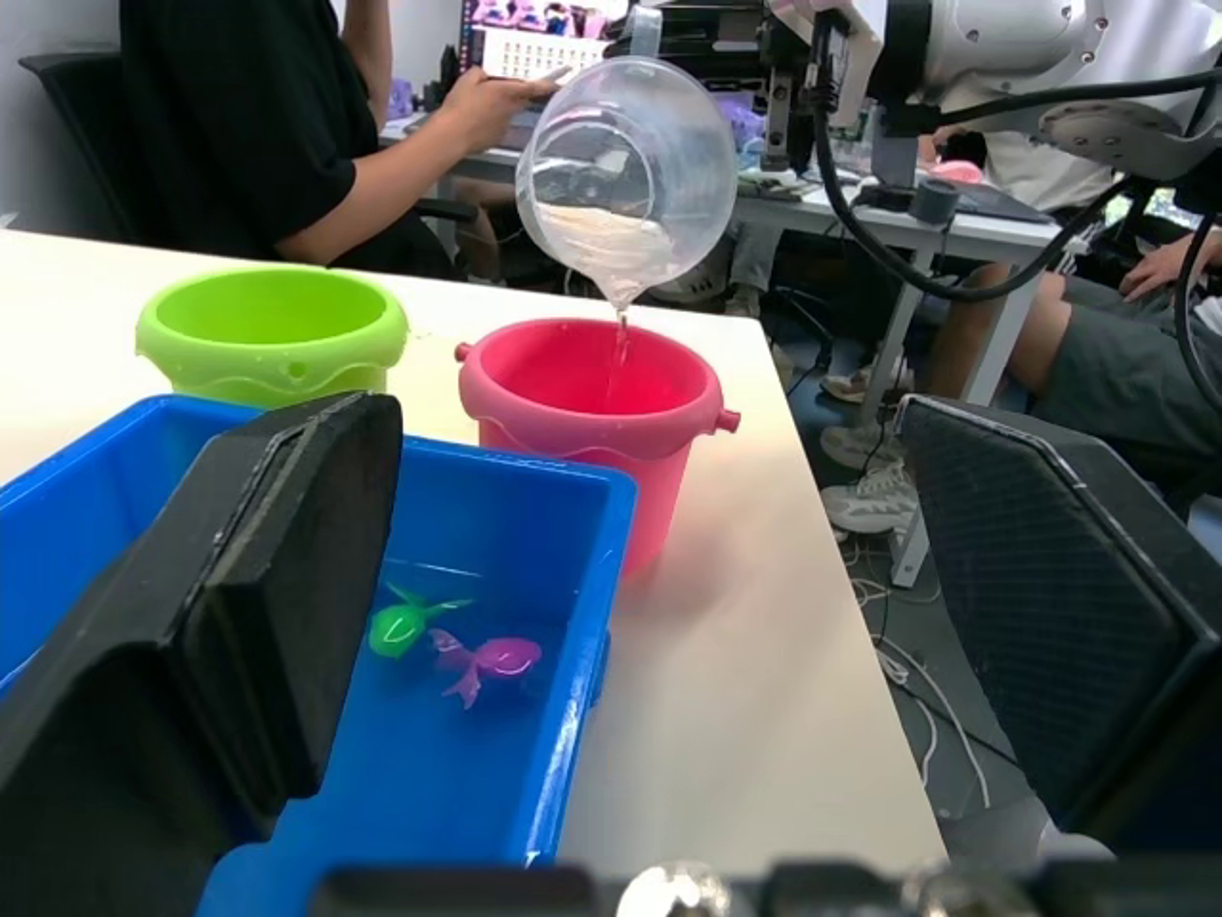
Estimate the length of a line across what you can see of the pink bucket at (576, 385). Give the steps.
Actual size ≈ 11.3 cm
Opposite edges: (512, 325), (680, 483)
Size in the image = √((680 - 512)² + (483 - 325)²) = 231 px
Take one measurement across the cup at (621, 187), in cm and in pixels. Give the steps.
Actual size ≈ 9.9 cm
Opposite edges: (563, 263), (700, 86)
Size in the image = √((700 - 563)² + (263 - 86)²) = 224 px
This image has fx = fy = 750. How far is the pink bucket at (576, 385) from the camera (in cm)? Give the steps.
Distance = focal length × actual size / size in the image = 750 × 11.3 / 231 = 36.7 cm
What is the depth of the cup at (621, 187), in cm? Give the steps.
Distance = focal length × actual size / size in the image = 750 × 9.9 / 224 = 33.1 cm
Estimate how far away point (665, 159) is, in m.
0.328
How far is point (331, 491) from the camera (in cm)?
7.1
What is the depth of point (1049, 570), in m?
0.069
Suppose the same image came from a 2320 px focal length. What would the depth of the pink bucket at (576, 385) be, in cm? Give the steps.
Distance = focal length × actual size / size in the image = 2320 × 11.3 / 231 = 113.5 cm
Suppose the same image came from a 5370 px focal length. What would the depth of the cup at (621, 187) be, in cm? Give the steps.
Distance = focal length × actual size / size in the image = 5370 × 9.9 / 224 = 237.3 cm
